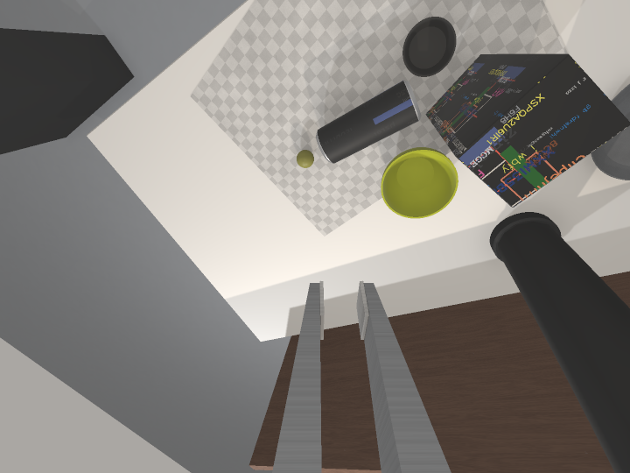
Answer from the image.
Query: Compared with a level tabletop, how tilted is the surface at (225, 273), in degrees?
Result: 0
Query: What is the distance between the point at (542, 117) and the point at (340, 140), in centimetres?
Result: 22.2
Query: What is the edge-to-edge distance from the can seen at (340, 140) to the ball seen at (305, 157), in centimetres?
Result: 2.5
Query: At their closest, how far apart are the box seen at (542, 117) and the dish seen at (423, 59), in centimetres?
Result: 2.5
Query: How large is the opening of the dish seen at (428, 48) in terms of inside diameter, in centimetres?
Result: 5.6
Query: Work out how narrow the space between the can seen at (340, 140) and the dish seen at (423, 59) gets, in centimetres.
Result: 1.0
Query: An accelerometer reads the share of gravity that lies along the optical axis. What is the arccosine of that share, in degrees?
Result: 35
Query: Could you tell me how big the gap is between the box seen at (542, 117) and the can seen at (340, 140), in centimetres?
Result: 0.9
